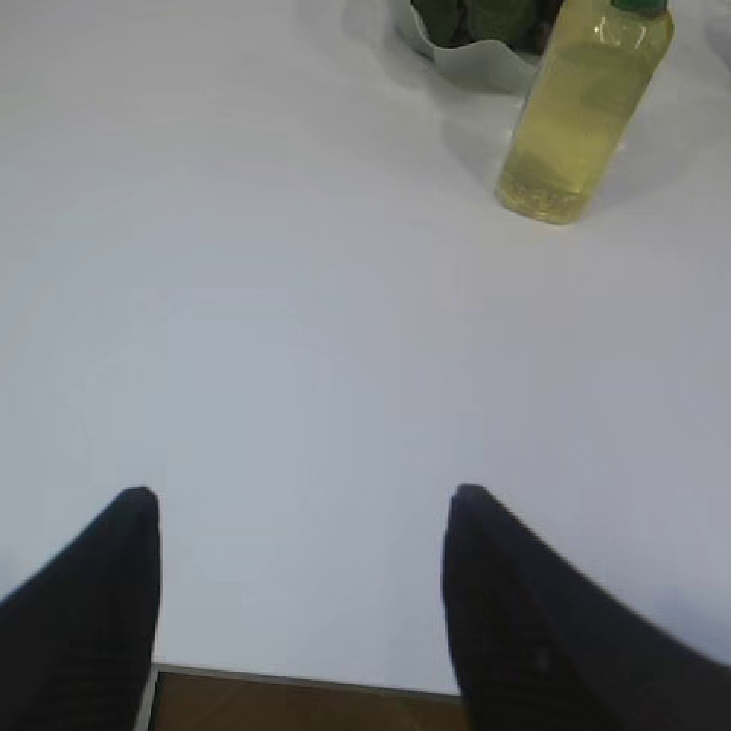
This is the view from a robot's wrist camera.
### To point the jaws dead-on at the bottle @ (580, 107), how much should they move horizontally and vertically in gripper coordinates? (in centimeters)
It's 16.6 centimeters right and 4.2 centimeters up in the gripper's frame.

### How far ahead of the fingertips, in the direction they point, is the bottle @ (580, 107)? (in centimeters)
Around 35.9 centimeters to go.

